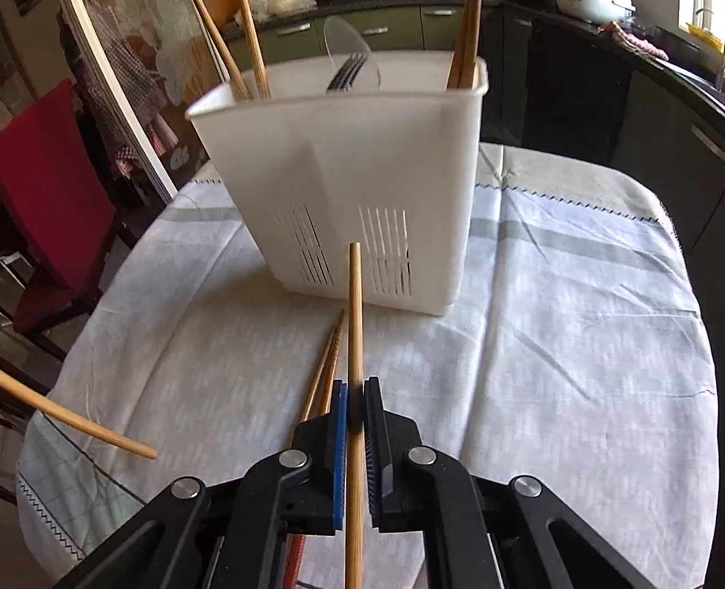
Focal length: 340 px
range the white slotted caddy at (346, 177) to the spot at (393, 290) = 8.5 centimeters.
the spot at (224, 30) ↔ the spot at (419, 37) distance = 90.2 centimeters.
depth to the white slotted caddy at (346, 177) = 14.5 centimeters.
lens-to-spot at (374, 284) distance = 21.1 centimeters.
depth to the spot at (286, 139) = 13.4 centimeters.
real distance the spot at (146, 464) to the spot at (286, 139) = 22.8 centimeters.
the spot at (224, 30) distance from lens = 113.7 centimeters.
